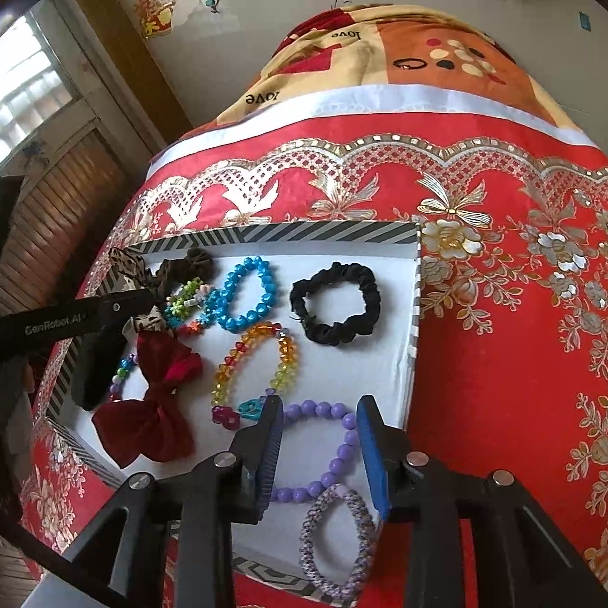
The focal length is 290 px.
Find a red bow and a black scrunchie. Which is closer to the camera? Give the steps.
Red bow: at (149, 427), depth ≈ 17.6 cm
Black scrunchie: at (355, 273), depth ≈ 19.9 cm
Depths: 17.6 < 19.9
Closer: red bow
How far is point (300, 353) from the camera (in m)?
0.193
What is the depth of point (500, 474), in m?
0.065
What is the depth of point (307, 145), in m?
0.274
